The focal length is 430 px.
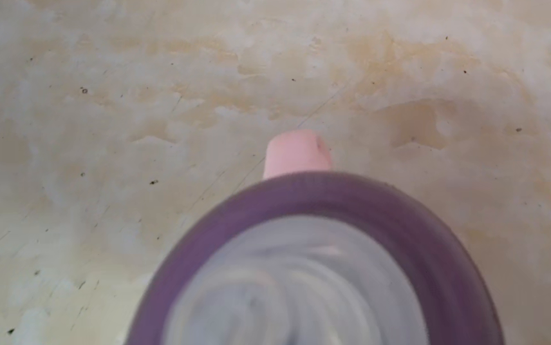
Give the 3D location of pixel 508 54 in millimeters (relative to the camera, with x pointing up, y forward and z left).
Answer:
(67, 241, -143)

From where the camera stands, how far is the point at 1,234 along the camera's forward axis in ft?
0.855

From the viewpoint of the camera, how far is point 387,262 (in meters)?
0.070

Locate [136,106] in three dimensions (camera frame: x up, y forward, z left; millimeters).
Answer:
(38, 274, 80)

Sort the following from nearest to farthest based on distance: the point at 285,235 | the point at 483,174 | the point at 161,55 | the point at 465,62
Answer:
1. the point at 285,235
2. the point at 483,174
3. the point at 465,62
4. the point at 161,55

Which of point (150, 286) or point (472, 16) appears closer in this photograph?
point (150, 286)

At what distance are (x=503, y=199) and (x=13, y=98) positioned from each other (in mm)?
292

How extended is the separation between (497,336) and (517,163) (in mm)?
177

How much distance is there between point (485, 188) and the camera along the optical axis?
0.217 m

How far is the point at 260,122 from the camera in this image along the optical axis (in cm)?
25.6

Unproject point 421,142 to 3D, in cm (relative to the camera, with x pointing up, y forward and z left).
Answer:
(1.6, 23.3, -8.3)

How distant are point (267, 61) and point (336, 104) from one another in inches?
2.05

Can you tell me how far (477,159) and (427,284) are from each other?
178mm

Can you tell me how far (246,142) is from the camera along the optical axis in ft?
0.830

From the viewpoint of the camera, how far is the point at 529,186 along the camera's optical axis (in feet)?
0.699

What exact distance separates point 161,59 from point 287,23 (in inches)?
3.20

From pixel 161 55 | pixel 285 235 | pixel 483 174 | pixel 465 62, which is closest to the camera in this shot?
pixel 285 235

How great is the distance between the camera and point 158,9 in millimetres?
298

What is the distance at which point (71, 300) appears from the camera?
24.1 cm

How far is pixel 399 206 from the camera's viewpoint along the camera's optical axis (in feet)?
0.255

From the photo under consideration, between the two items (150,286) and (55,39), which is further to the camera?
(55,39)

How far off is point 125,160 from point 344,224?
8.32 inches

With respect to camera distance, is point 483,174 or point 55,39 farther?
point 55,39
